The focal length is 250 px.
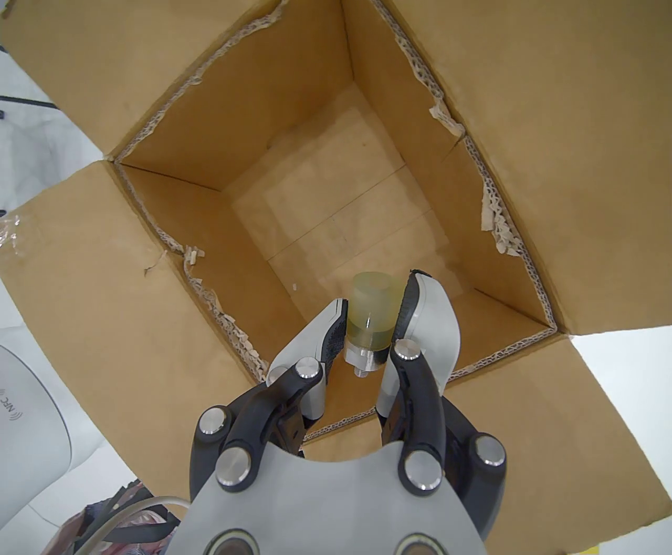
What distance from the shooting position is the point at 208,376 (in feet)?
0.672

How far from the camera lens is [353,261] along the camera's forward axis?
0.337 meters

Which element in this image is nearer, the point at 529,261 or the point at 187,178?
the point at 529,261

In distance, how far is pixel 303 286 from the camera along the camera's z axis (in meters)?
0.351

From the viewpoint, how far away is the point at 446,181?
0.220m

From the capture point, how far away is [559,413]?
0.516 ft

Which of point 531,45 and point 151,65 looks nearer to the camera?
point 531,45

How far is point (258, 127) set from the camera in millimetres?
264

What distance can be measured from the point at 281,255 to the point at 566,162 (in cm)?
29.7

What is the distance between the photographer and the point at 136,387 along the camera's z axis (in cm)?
19.3

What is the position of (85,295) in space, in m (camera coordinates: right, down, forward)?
(-0.193, 0.011, 0.188)

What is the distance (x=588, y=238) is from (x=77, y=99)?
363 millimetres

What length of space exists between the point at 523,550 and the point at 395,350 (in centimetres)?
18.2

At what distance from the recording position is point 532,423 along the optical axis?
16.2 centimetres

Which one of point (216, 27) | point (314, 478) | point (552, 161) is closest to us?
point (314, 478)

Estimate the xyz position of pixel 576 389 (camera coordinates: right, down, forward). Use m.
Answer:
(0.161, 0.071, 0.157)

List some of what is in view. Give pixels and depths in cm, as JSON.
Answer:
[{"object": "brown cardboard box", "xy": [262, 105], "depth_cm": 23.8}]

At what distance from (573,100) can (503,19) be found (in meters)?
0.053
